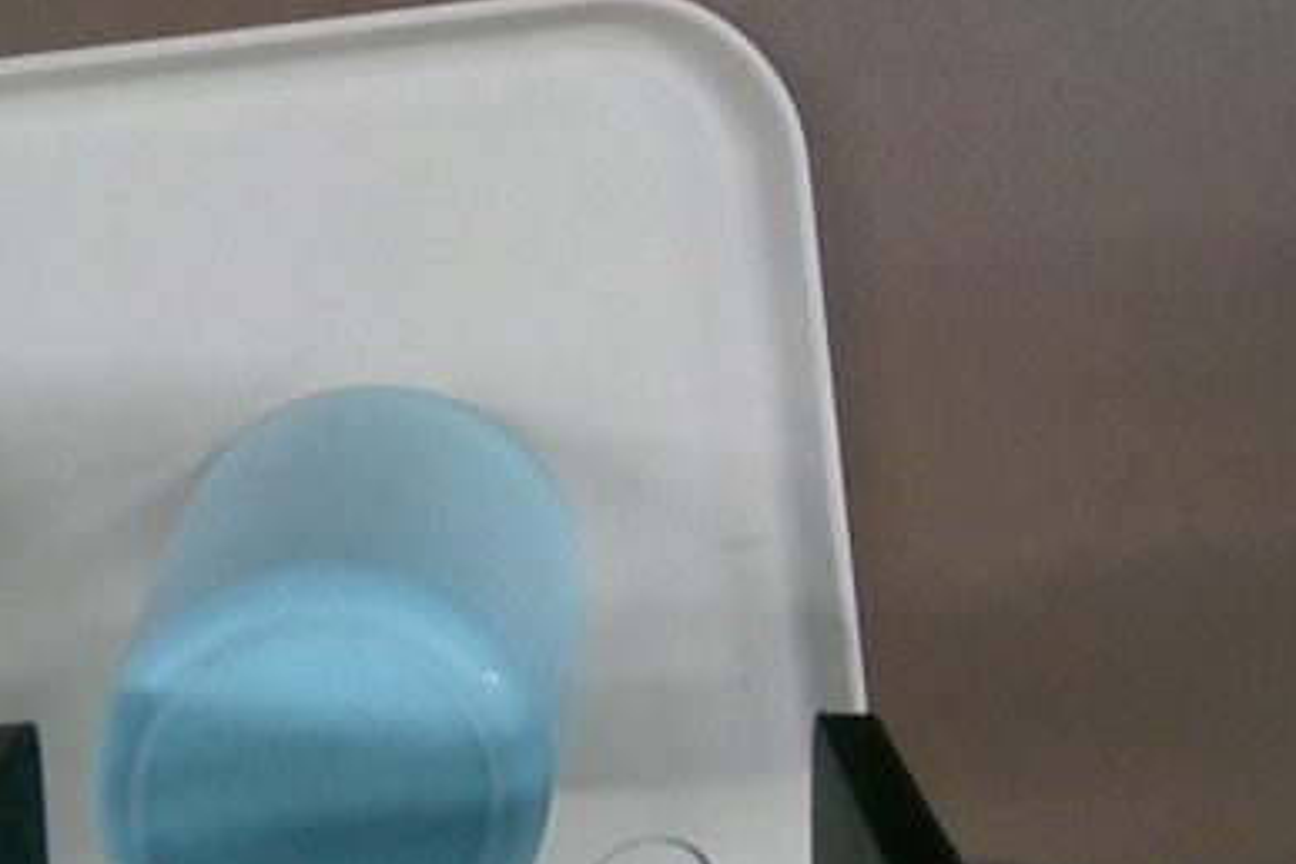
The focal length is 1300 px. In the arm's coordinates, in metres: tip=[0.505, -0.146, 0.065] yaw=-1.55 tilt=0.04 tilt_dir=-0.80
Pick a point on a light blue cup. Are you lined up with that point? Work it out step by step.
Light blue cup: pixel (339, 698)
Where the gripper would land: (434, 743)
Error right in the image ≈ -0.010 m
Error up in the image ≈ 0.012 m
Image right, in the arm's axes = (cos(yaw), sin(yaw)) = (cos(-1.55), sin(-1.55)) = (0.021, -1.000)
Image up, in the arm's axes = (-sin(yaw), cos(yaw)) = (1.000, 0.021)
Move = error right * image right + error up * image up = -0.010 * (0.021, -1.000) + 0.012 * (1.000, 0.021) = (0.012, 0.010) m
Goal = tip + move = (0.505, -0.146) + (0.012, 0.010) = (0.517, -0.136) m
Length of the move = sqrt(0.012^2 + 0.010^2) = 0.016 m
Lined up (within 0.02 m)? 0.016 < 0.02, so yes
